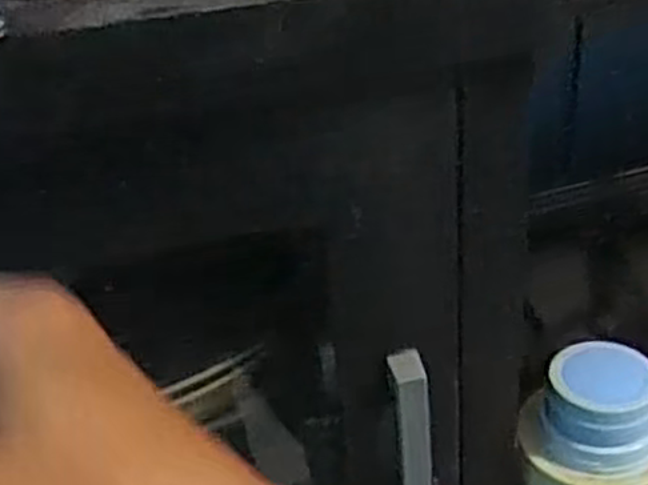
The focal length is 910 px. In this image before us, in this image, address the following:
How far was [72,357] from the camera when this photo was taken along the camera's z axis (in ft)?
0.704

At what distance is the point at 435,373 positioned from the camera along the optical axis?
0.573 metres

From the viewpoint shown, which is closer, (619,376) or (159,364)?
(159,364)

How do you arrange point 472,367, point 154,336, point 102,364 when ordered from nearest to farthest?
point 102,364 → point 154,336 → point 472,367

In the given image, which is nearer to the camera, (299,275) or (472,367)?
(299,275)

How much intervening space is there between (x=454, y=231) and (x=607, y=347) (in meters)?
0.200

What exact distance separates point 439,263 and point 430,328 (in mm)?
45

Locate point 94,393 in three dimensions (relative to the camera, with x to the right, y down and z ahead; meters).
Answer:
(-0.051, 0.034, 0.207)

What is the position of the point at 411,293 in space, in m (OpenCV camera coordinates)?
(0.053, 0.031, 0.549)

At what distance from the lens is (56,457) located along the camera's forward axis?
0.632 feet

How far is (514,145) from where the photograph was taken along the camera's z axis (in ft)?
1.693

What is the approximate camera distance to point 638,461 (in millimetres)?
640

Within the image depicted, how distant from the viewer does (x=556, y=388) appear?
2.151 ft

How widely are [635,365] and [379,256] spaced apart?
0.238m

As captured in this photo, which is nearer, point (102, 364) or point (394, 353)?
point (102, 364)

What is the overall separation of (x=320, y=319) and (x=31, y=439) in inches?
14.00

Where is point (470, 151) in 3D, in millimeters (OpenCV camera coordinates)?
(82, -51, 510)

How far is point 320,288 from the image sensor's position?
54.3 cm

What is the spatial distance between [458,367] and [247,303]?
5.70 inches

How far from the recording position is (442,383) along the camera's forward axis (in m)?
0.577

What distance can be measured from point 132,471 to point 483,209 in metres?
0.369

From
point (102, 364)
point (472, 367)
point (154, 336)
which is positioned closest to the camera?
point (102, 364)

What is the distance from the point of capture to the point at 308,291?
21.35 inches
